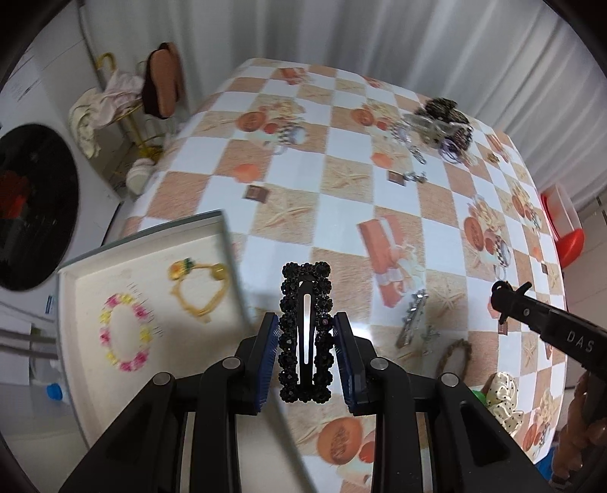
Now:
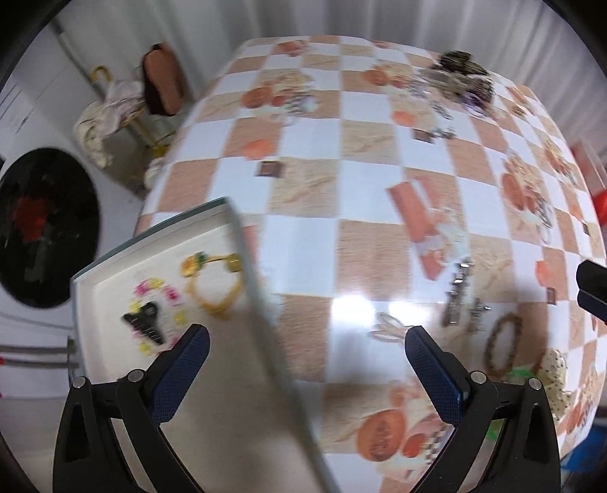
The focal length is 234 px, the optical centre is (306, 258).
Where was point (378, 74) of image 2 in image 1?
[366, 113]
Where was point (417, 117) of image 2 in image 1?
[394, 160]
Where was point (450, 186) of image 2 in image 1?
[415, 226]
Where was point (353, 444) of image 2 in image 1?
[314, 447]
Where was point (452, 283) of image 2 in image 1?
[408, 310]
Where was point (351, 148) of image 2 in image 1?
[331, 183]
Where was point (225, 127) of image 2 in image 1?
[219, 146]
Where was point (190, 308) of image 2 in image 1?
[175, 309]
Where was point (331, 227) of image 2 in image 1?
[305, 254]
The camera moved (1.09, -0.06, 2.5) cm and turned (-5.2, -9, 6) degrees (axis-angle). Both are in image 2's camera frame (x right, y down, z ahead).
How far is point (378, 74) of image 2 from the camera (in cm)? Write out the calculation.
Same point in image 1: (366, 113)
Lens distortion: too large to triangulate
Depth ≈ 25.9 cm
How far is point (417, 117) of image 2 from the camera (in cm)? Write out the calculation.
Same point in image 1: (394, 160)
Lens distortion: too large to triangulate
Depth ≈ 22.7 cm
